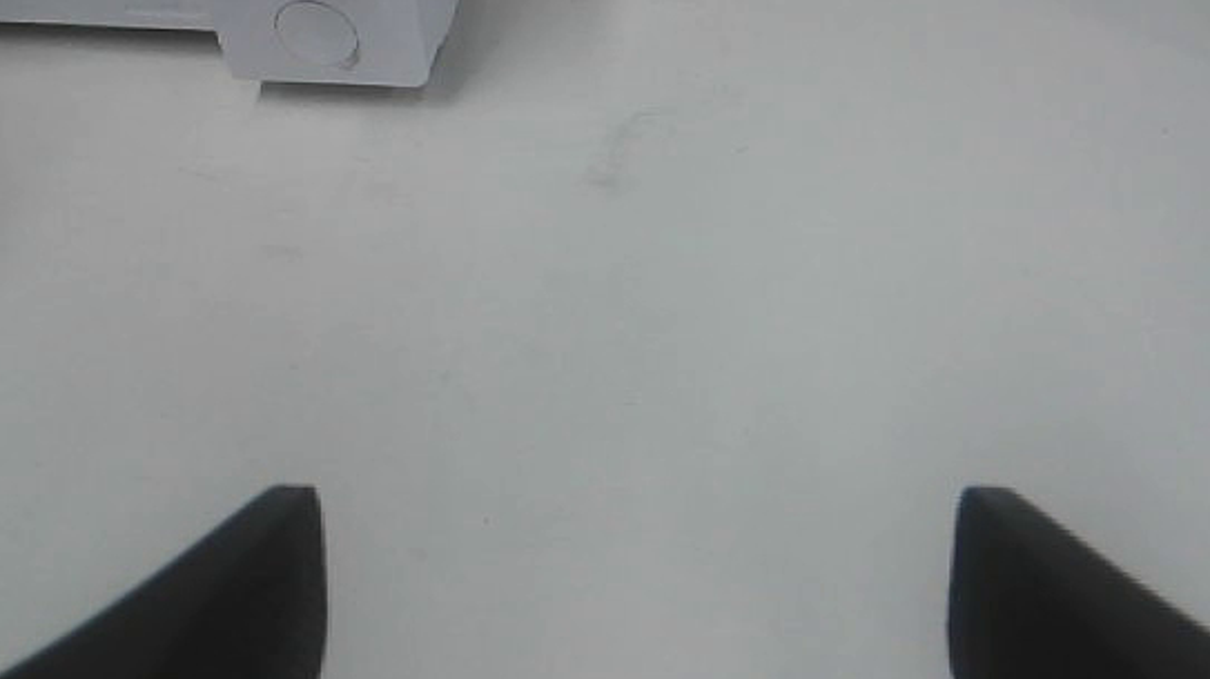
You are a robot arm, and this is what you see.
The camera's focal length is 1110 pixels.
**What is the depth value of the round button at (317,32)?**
The camera is 19.6 inches from the round button at (317,32).

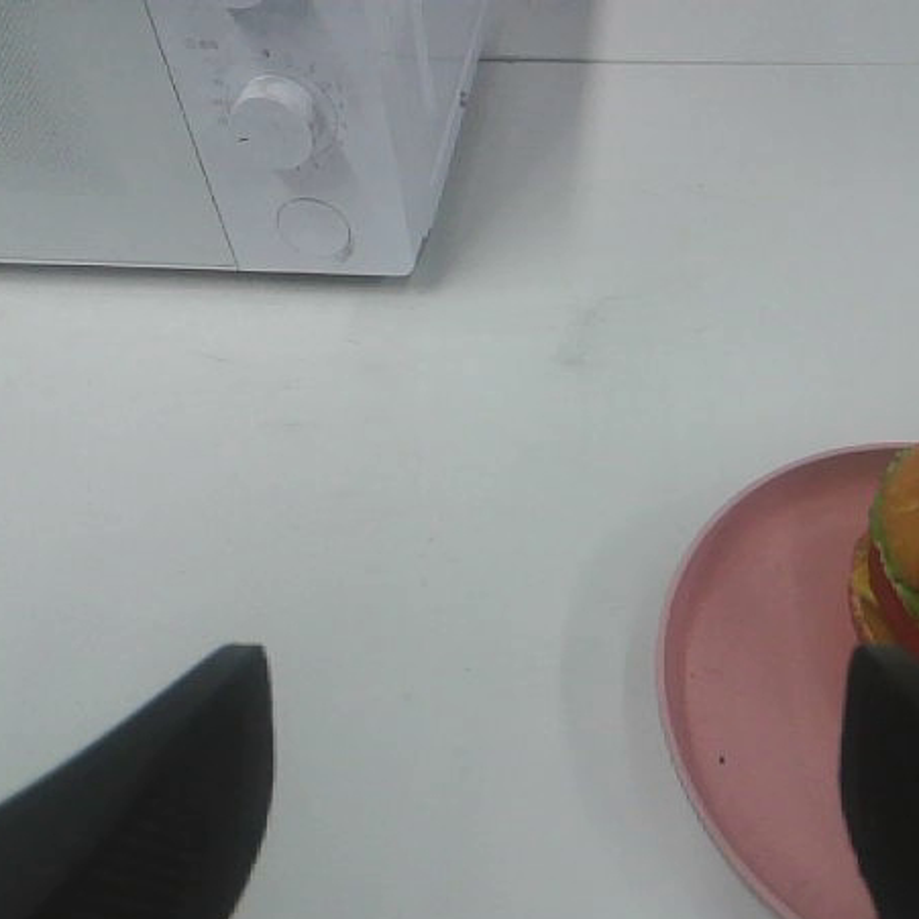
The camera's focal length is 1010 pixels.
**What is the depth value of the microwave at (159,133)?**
The camera is 18.7 inches from the microwave at (159,133).

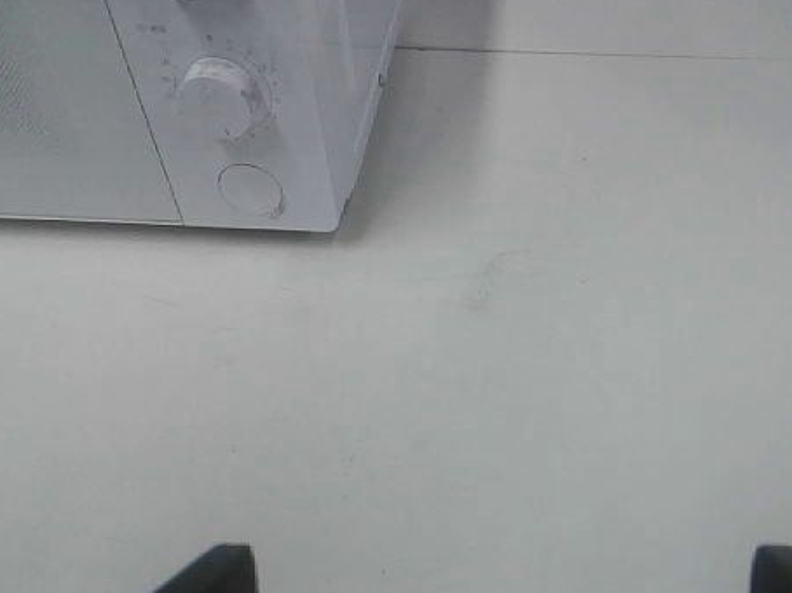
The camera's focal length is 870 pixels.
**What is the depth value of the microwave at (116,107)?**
The camera is 18.3 inches from the microwave at (116,107).

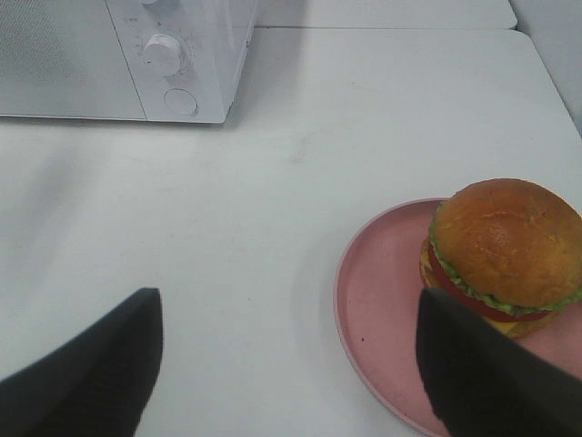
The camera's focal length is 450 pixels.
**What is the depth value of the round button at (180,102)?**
The camera is 20.0 inches from the round button at (180,102).

